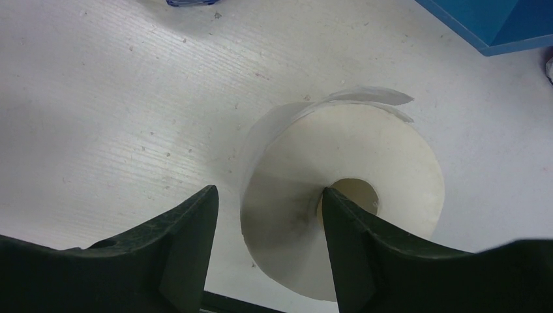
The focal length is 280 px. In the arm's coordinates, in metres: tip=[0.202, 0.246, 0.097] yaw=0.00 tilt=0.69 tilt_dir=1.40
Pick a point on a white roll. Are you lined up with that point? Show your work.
White roll: pixel (328, 140)
Going straight down, the gripper lands at: (268, 190)
Offset right in the image ≈ 0.028 m
Offset up in the image ≈ 0.027 m
Image right, in the arm's axes = (cos(yaw), sin(yaw)) = (cos(0.00), sin(0.00)) = (1.000, 0.000)
Image up, in the arm's axes = (-sin(yaw), cos(yaw)) = (0.000, 1.000)
Move = offset right × image right + offset up × image up = 0.028 × (1.000, 0.000) + 0.027 × (0.000, 1.000) = (0.028, 0.027) m
Target = tip + move = (0.202, 0.246) + (0.028, 0.027) = (0.230, 0.273) m
Distance to move = √(0.028² + 0.027²) = 0.039 m
Lined up (within 0.02 m)? 0.039 ≥ 0.02, so no
